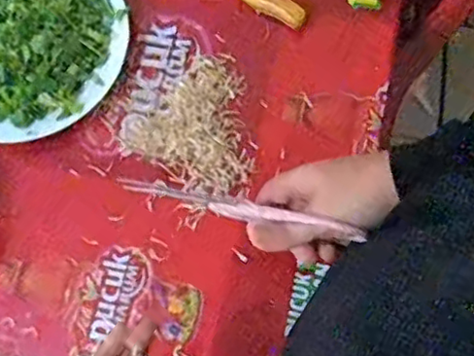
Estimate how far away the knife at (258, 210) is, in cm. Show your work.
Edges: (121, 184), (366, 237)
True size across the view ≈ 18.2 cm
Apparent size = √((366 − 121)² + (237 − 184)²) = 251 px
Focal length ≈ 630 px
Depth = focal length × true size ÷ apparent size = 630 × 18.2 ÷ 251 = 45.7 cm
